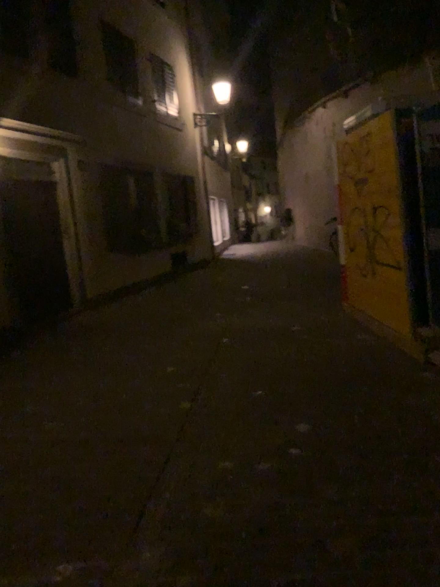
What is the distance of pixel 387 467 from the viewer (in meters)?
2.70

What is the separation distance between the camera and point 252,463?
2.95 metres

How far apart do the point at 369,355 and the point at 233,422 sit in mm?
1720

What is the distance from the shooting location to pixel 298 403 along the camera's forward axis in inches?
148

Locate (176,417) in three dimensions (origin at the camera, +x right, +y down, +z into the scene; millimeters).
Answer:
(-325, 996, 3777)

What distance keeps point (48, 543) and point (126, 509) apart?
0.41 meters

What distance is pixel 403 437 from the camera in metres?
3.00

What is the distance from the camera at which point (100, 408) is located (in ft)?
13.3

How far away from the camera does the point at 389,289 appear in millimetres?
4906

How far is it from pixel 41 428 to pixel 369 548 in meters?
2.57

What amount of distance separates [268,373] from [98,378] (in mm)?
1655

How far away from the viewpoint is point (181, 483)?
282 cm

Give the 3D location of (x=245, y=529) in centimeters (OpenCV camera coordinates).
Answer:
(12, 115, 234)

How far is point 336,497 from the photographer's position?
2.50 metres

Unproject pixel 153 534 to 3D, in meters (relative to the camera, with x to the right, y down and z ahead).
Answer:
(-0.32, 1.20, 2.40)

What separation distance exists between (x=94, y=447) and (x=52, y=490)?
526 millimetres

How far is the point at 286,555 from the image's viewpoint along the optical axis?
2129 mm
